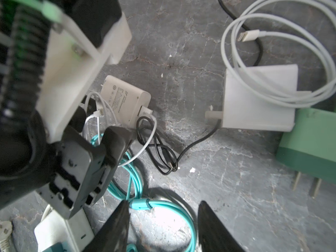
> Would you say the white adapter at pixel (258, 102) is less than 20 cm from the gripper's fingertips? Yes or no?
Yes.
> The green charger at pixel (324, 146): still ahead of the fingertips after they advance 0.9 cm in the direction they face? Yes or no?
Yes.
> Is the green charger at pixel (324, 146) higher or lower than the gripper's aim point in the wrist camera, and by what distance (cm)?
Up: 3.0 cm.
> Tell me the sideways offset of the green charger at pixel (324, 146) relative to the end effector. Report lengths in cm.
Right: 11.5 cm.
